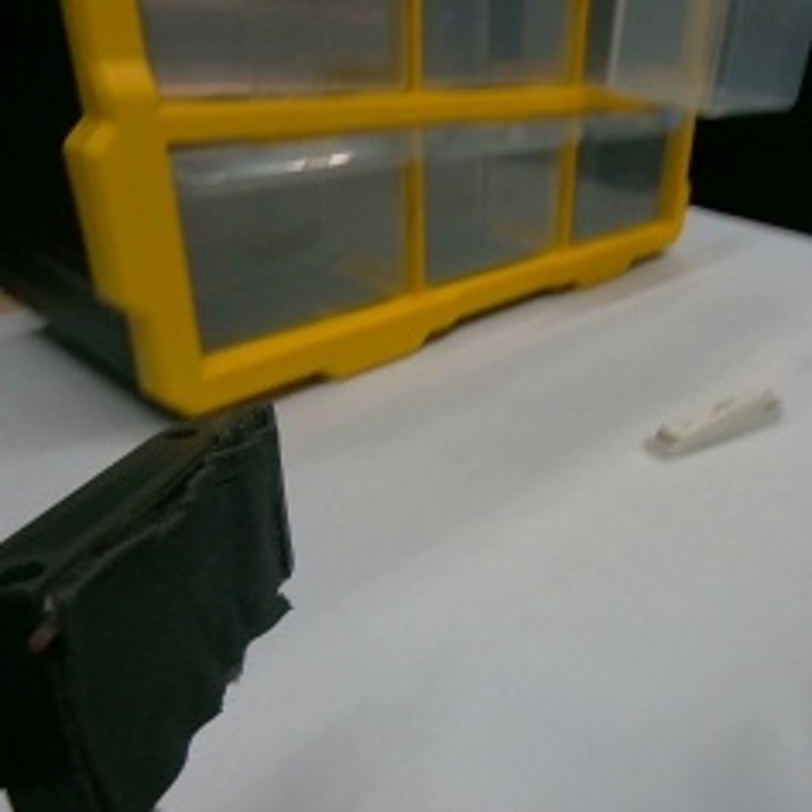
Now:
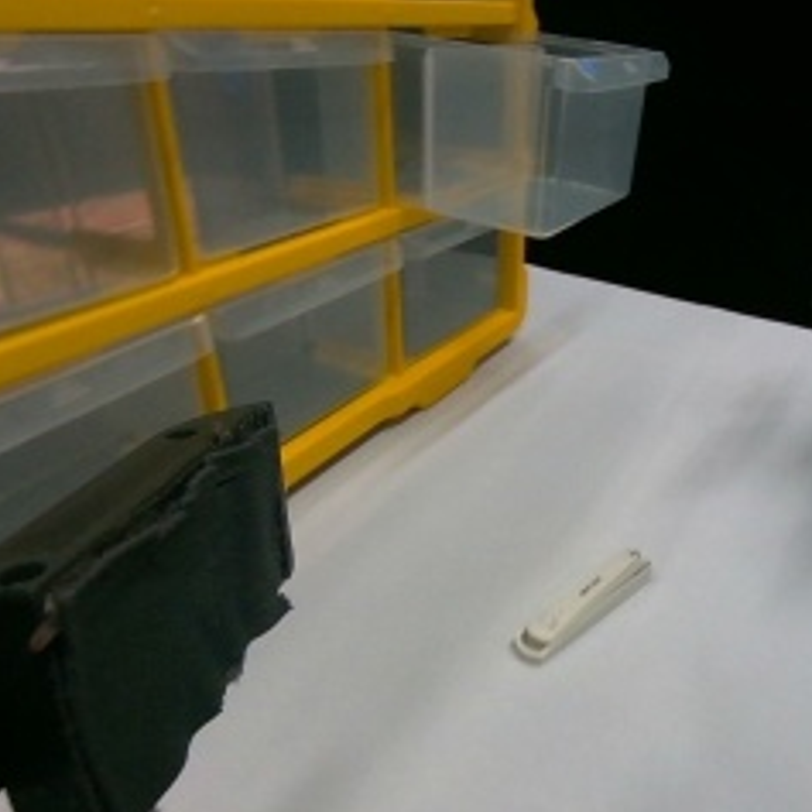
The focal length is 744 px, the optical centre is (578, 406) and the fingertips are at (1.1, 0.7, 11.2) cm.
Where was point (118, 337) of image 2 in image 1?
[353, 126]
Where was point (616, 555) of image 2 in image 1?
[753, 389]
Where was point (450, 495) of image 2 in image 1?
[599, 344]
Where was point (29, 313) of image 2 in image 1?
[291, 88]
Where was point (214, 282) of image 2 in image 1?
[430, 105]
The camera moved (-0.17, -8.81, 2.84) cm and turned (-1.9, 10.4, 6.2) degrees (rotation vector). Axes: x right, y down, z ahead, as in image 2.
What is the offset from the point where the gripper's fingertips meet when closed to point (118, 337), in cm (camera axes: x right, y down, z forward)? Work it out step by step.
Match in image 1: (353, 126)
Lens distortion: small
With the camera's turn undone = (353, 126) rotated by (1.9, -10.4, -6.2) degrees = (157, 110)
Parallax in y = 110 - 337 = -227 px
Pixels from centre = 110 - 406 = -296 px
Depth = (focal length · move down - pixels from centre · move ahead) / parallax = (744 · (-8.81) - (-296) · 2.84) / (-227) = (-6554.64 - (-840.64)) / (-227) = -5714 / (-227) = 25.2 cm
Right of the camera ≈ -15.8 cm
Down from the camera ≈ -2.4 cm
From the fingertips = (right, down, depth) - fingertips = (-15.8, -2.4, 25.2) - (1.1, 0.7, 11.2) = (-16.9, -3.1, 14.0) cm
Between the fingers? no
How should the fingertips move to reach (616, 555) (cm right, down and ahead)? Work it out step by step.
Match in image 1: (753, 389)
Lens distortion: small
With the camera's turn undone = (753, 389) rotated by (1.9, -10.4, -6.2) degrees = (611, 354)
Parallax in y = 354 - 555 = -201 px
Pixels from centre = 354 - 406 = -52 px
Depth = (focal length · move down - pixels from centre · move ahead) / parallax = (744 · (-8.81) - (-52) · 2.84) / (-201) = (-6554.64 - (-147.68)) / (-201) = -6406.96 / (-201) = 31.9 cm
Right of the camera = (x - centre x) · depth / focal length = (616 - 578) · 31.9 / 744 = 1.6 cm
Down from the camera = (y - centre y) · depth / focal length = (555 - 406) · 31.9 / 744 = 6.4 cm
From the fingertips = (right, down, depth) - fingertips = (1.6, 6.4, 31.9) - (1.1, 0.7, 11.2) = (0.5, 5.7, 20.7) cm
Between the fingers? no
